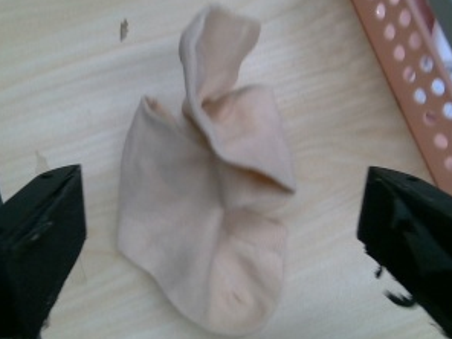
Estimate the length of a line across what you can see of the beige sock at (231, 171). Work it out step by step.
Physical size ≈ 11.2 cm
Endpoints: (122, 158), (293, 179)
Apparent size = √((293 - 122)² + (179 - 158)²) = 172 px
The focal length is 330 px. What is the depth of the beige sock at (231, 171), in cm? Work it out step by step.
Depth = focal length · physical size / apparent size = 330 · 11.2 / 172 = 21.5 cm
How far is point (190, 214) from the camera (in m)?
0.215
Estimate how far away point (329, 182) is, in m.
0.219
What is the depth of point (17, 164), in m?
0.218
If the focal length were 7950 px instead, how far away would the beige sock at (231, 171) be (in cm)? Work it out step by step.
Depth = focal length · physical size / apparent size = 7950 · 11.2 / 172 = 517.7 cm
